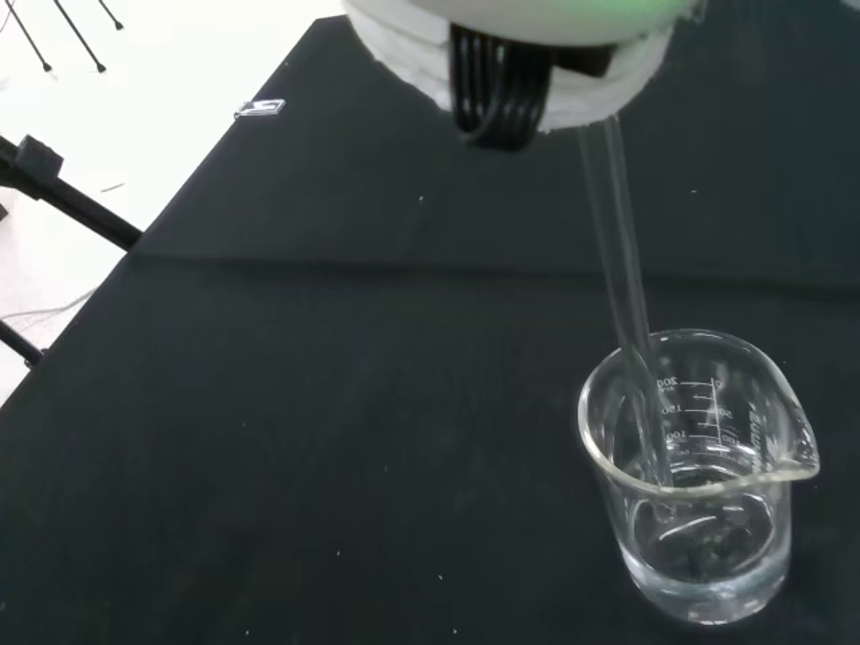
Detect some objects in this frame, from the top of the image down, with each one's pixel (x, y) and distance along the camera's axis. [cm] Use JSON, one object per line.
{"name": "black tripod", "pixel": [31, 168], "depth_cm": 59.7}
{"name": "clear glass beaker", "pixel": [711, 546], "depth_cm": 27.4}

